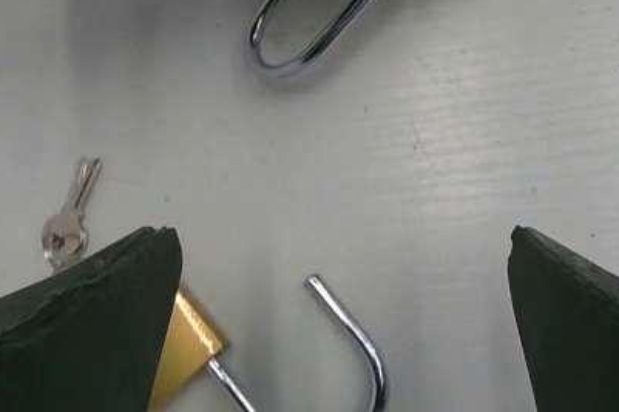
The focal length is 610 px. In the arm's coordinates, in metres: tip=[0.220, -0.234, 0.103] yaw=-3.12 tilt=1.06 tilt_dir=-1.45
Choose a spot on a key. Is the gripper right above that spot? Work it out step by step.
Key: at (64, 233)
Spot straight below the gripper: (384, 256)
Gap right in the picture ~ -0.134 m
Gap up in the picture ~ 0.009 m
Picture right, in the arm's axes = (cos(yaw), sin(yaw)) = (cos(-3.12), sin(-3.12)) = (-1.000, -0.022)
Picture up, in the arm's axes = (-sin(yaw), cos(yaw)) = (0.022, -1.000)
Move = gap right * picture right + gap up * picture up = -0.134 * (-1.000, -0.022) + 0.009 * (0.022, -1.000) = (0.134, -0.006) m
Goal = tip + move = (0.220, -0.234) + (0.134, -0.006) = (0.354, -0.240) m
Distance to move = sqrt(0.134**2 + (-0.006)**2) = 0.134 m
Lined up (within 0.02 m)? 0.134 >= 0.02, so no
